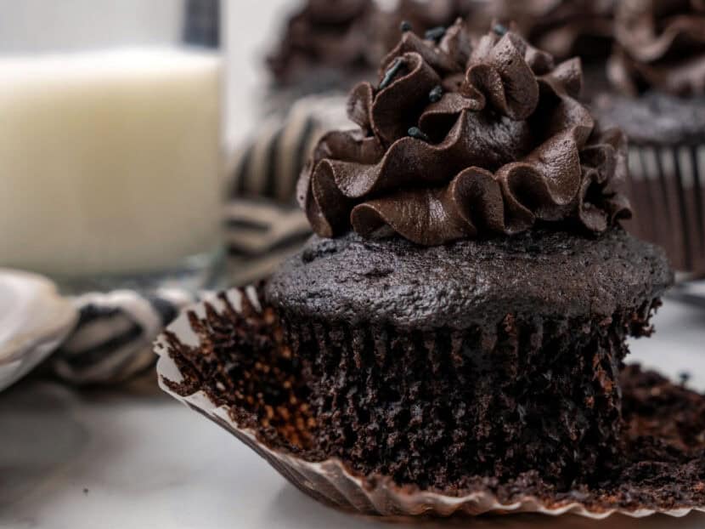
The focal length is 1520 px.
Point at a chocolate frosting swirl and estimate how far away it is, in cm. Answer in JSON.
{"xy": [467, 146], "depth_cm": 26.6}
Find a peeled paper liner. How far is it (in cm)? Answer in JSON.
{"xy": [381, 487], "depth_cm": 24.2}
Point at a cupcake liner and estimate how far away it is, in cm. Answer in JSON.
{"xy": [468, 501], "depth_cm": 24.6}
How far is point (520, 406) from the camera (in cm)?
26.3
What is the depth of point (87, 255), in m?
0.36
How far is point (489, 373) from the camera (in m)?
0.26
